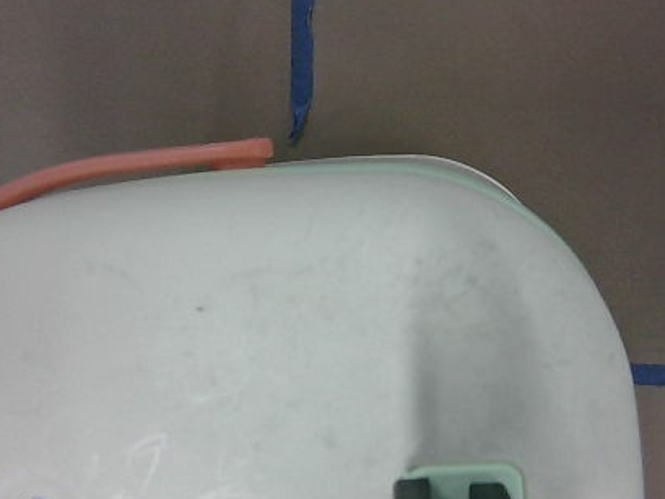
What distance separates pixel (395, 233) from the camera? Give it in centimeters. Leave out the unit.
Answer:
15
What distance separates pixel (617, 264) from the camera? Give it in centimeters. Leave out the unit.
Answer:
32
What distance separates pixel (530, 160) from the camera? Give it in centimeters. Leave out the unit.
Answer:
32
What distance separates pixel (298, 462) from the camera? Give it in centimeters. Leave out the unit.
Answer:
16
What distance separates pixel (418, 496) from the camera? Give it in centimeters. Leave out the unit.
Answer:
15
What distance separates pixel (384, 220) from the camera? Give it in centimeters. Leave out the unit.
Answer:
15
